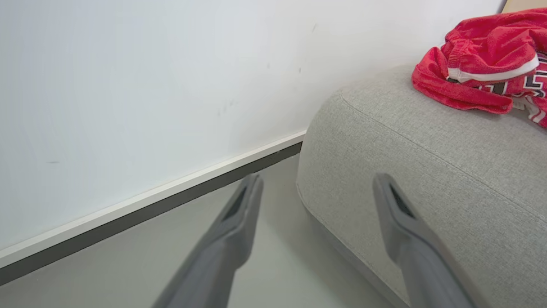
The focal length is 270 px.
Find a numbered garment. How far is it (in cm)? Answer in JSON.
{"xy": [510, 63], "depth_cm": 31.5}
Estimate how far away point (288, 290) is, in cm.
51.5
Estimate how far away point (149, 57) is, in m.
0.426
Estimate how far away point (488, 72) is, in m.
0.329
